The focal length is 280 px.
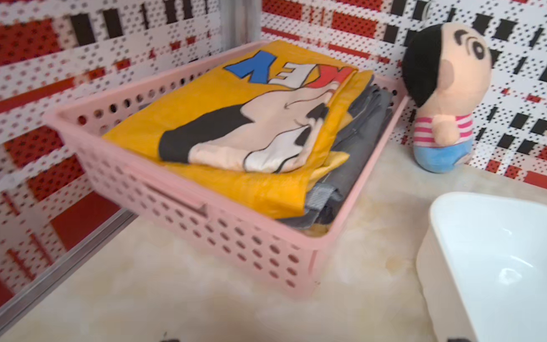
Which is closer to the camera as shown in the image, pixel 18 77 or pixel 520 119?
pixel 18 77

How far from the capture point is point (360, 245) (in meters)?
0.270

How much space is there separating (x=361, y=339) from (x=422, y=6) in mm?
394

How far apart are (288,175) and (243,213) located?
45 mm

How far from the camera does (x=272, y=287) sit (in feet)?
0.752

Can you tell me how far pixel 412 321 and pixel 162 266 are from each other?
0.701 ft

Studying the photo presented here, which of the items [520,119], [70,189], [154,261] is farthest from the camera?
[520,119]

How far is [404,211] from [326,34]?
28.3cm

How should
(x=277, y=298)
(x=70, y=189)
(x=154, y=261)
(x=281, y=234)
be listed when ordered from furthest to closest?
(x=70, y=189) → (x=154, y=261) → (x=277, y=298) → (x=281, y=234)

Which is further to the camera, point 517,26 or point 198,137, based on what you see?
point 517,26

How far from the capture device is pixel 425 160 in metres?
0.363

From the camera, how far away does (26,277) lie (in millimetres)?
282

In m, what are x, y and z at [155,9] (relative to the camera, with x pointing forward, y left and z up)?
(0.339, 0.123, 0.161)

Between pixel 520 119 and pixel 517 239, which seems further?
pixel 520 119

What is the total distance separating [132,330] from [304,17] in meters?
0.429

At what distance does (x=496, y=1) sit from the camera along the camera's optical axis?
1.106ft

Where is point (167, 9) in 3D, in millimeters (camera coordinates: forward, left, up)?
(354, 115, 169)

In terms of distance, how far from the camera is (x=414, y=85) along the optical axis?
1.111 ft

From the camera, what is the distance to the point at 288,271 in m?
0.202

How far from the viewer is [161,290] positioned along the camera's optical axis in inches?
9.06

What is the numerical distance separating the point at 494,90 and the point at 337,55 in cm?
24.0

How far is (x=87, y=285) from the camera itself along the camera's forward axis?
23.4 cm

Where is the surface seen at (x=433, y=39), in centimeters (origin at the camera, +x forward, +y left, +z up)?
(31.2, -18.5, 14.0)
